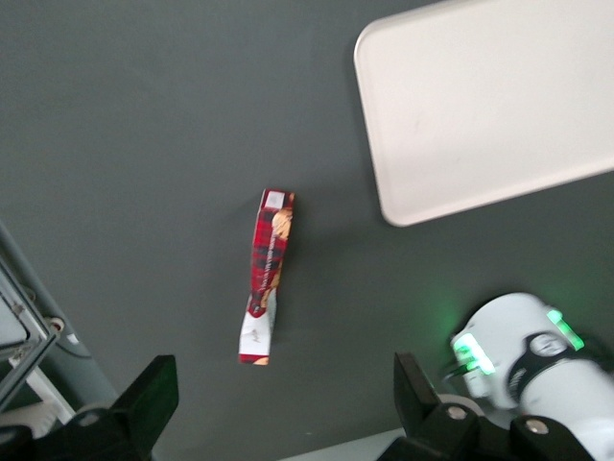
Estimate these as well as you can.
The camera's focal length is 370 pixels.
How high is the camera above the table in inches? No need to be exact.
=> 20 inches
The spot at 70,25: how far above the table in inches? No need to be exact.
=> 0 inches
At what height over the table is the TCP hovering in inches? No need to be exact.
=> 15 inches
